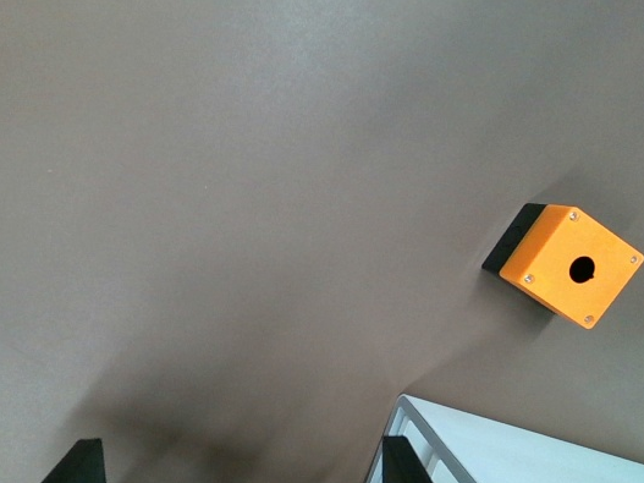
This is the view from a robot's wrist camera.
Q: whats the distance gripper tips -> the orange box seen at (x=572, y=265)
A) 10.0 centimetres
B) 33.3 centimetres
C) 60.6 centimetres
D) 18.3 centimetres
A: B
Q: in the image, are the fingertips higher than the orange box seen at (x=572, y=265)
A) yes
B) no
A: B
